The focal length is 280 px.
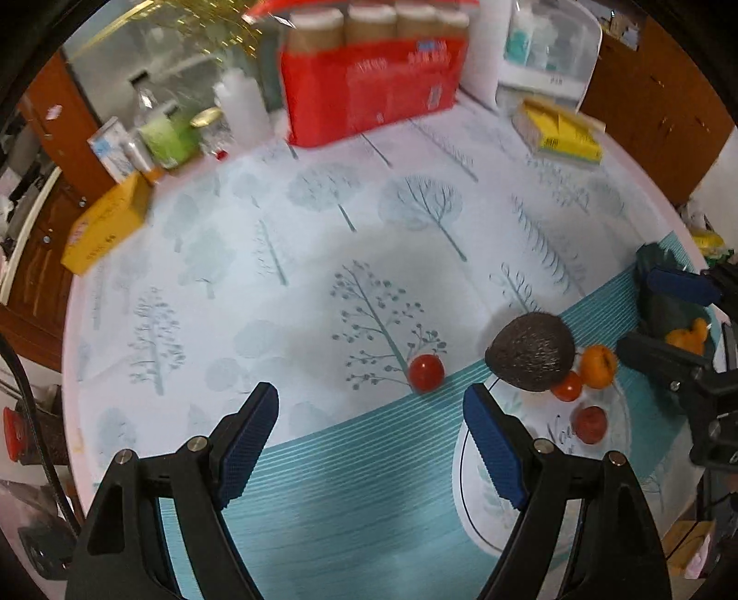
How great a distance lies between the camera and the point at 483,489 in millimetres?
175

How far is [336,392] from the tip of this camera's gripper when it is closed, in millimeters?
89

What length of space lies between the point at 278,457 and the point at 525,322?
8.25 inches

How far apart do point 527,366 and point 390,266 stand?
0.475 ft

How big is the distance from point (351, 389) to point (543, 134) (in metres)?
0.410

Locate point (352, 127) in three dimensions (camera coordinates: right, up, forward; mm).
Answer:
(-20, 245, 318)

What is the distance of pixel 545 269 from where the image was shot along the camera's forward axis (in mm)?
247

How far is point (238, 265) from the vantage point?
0.262 meters

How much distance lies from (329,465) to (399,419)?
64 millimetres

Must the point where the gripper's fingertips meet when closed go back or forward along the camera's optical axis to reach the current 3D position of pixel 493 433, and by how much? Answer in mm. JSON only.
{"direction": "back", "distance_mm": 50}

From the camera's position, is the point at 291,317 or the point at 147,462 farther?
the point at 291,317

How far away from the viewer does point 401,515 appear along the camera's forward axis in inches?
6.77

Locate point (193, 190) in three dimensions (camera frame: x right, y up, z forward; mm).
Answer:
(-247, 173, 320)

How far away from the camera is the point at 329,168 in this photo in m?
0.312

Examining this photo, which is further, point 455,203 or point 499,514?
point 455,203

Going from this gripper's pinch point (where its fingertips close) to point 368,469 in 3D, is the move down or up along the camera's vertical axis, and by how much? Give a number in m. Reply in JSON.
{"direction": "down", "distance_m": 0.082}

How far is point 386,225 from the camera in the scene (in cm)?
27.2

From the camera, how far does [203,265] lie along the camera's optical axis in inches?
10.46

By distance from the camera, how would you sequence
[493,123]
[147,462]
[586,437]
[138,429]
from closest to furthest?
[147,462] → [586,437] → [138,429] → [493,123]

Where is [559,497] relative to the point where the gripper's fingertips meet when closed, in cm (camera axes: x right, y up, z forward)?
(4.9, -1.2, -8.3)

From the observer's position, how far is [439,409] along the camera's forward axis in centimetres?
20.3

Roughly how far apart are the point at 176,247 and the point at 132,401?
18.5cm

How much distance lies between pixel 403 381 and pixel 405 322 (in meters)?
0.049

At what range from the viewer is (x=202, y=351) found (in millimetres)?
229

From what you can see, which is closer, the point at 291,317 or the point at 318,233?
the point at 291,317

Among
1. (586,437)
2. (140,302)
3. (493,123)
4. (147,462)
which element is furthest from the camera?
(493,123)

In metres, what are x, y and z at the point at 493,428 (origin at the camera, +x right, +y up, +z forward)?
(0.042, -0.038, 0.081)
